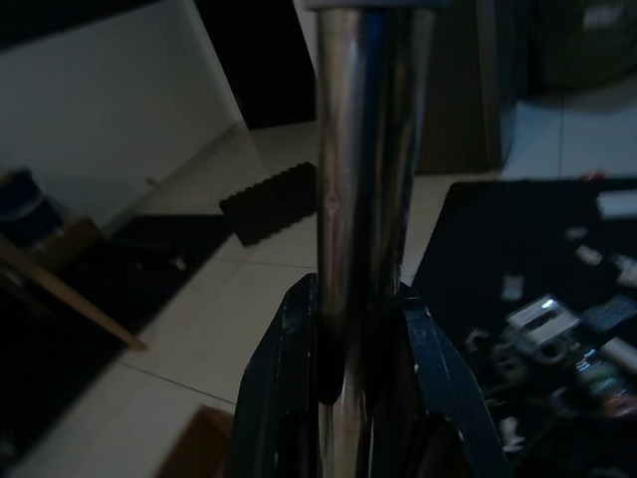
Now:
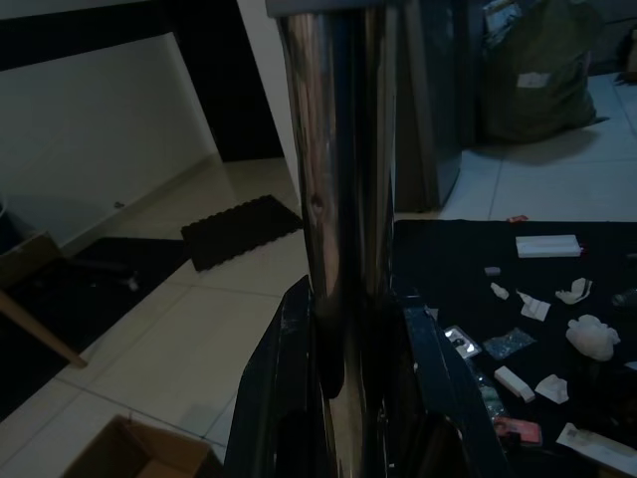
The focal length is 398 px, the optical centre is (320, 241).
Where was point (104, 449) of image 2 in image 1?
[192, 440]
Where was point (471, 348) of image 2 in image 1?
[570, 318]
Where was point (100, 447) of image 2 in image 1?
[188, 439]
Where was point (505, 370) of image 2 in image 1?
[619, 342]
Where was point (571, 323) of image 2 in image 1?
out of view
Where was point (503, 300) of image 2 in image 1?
[592, 267]
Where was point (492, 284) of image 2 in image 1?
[580, 247]
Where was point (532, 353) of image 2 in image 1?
out of view
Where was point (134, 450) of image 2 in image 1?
[220, 439]
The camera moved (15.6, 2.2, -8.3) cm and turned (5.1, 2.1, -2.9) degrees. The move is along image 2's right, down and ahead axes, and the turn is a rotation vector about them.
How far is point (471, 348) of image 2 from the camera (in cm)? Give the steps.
Match in image 1: (570, 318)
Lens distortion: small
Corrected for the turn = (570, 318) rotated by (-5.1, -2.1, 2.9) degrees = (550, 366)
Disparity in x = 550 - 471 = 79 px
Pixels from centre = 550 - 320 = 230 px
Depth = (focal length * move right - pixels from centre * move ahead) / disparity = (398 * 15.6 - 230 * (-8.3)) / 79 = (6208.8 - (-1909)) / 79 = 8117.8 / 79 = 102.8 cm
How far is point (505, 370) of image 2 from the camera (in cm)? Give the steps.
Match in image 1: (619, 342)
Lens distortion: small
Corrected for the turn = (619, 342) rotated by (-5.1, -2.1, 2.9) degrees = (598, 392)
Disparity in x = 598 - 505 = 93 px
Pixels from centre = 598 - 320 = 278 px
Depth = (focal length * move right - pixels from centre * move ahead) / disparity = (398 * 15.6 - 278 * (-8.3)) / 93 = (6208.8 - (-2307.4)) / 93 = 8516.2 / 93 = 91.6 cm
